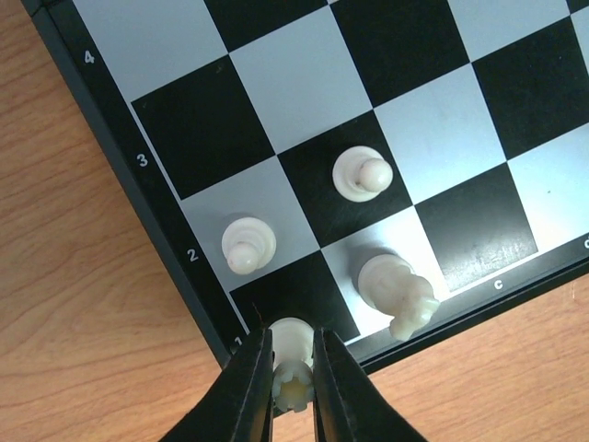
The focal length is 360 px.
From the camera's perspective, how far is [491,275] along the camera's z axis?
11.5 centimetres

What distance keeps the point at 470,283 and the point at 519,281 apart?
0.65 inches

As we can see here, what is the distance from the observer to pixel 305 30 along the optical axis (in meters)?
0.10

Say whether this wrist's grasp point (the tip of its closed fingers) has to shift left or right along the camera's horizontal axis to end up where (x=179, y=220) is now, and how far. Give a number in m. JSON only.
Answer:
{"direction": "left", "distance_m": 0.035}

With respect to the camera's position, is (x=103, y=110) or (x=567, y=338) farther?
(x=567, y=338)

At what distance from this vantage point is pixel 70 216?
0.403 ft

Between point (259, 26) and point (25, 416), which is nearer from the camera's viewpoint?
point (259, 26)

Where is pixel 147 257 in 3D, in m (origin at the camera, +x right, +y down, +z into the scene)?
(-0.050, 0.012, 0.126)

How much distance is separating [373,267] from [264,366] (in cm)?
4.5

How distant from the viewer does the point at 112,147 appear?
105 millimetres

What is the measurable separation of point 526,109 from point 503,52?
0.060ft

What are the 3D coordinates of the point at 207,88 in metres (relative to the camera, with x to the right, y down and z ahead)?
(-0.024, -0.039, 0.103)

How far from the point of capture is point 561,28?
10.4 centimetres

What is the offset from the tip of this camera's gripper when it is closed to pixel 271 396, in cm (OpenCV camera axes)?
(-0.5, 0.9, -0.7)

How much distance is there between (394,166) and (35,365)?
0.14m

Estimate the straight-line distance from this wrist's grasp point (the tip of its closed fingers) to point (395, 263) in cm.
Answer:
3.9

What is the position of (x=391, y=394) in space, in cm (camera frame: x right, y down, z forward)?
(3.9, 6.6, 13.8)

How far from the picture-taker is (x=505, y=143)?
109mm

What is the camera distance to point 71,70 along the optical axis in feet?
0.33

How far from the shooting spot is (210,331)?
11.5cm

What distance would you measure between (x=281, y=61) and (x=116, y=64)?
0.154 ft

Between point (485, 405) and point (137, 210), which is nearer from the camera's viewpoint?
point (137, 210)

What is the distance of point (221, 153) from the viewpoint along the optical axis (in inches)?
4.18

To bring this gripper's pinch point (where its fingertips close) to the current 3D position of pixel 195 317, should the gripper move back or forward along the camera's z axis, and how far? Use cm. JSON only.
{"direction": "forward", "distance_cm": 1.9}

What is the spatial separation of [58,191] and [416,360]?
14.3cm
